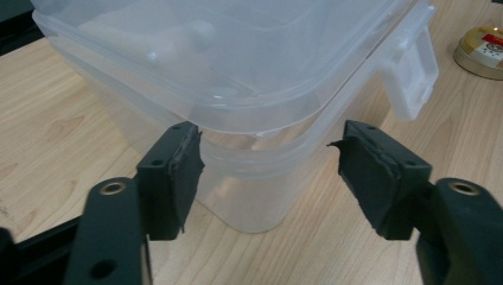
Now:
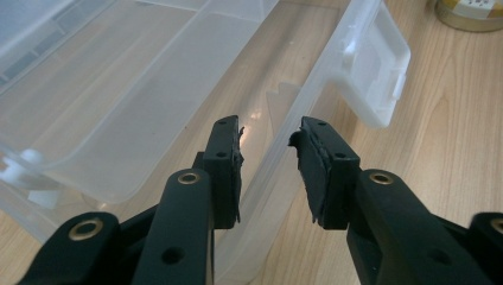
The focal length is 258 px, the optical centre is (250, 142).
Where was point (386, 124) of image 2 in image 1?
[413, 117]
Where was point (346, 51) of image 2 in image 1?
[400, 46]
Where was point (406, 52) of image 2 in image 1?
[435, 71]
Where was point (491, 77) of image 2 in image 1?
[490, 114]
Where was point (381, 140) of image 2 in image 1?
hidden
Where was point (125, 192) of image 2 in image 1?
hidden
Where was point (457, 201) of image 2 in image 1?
hidden
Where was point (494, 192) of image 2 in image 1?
hidden
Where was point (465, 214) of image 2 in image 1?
hidden
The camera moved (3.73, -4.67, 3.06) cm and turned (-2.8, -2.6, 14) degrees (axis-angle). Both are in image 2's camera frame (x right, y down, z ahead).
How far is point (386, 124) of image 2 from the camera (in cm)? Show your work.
In image 1: (413, 117)
Lens distortion: small
With the camera's turn undone = (413, 117) rotated by (2.8, 2.6, -14) degrees = (418, 62)
Disparity in y = 62 - 124 = -62 px
Pixels from centre = 62 - 142 = -80 px
Depth = (focal length · move down - pixels from centre · move ahead) / disparity = (258 · (-4.67) - (-80) · 3.06) / (-62) = (-1204.86 - (-244.8)) / (-62) = -960.06 / (-62) = 15.5 cm
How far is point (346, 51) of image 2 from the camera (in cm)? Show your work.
In image 1: (400, 46)
Lens distortion: small
With the camera's turn undone = (400, 46) rotated by (2.8, 2.6, -14) degrees = (389, -8)
Disparity in y = -8 - 51 = -59 px
Pixels from centre = -8 - 142 = -150 px
Depth = (focal length · move down - pixels from centre · move ahead) / disparity = (258 · (-4.67) - (-150) · 3.06) / (-59) = (-1204.86 - (-459)) / (-59) = -745.86 / (-59) = 12.6 cm
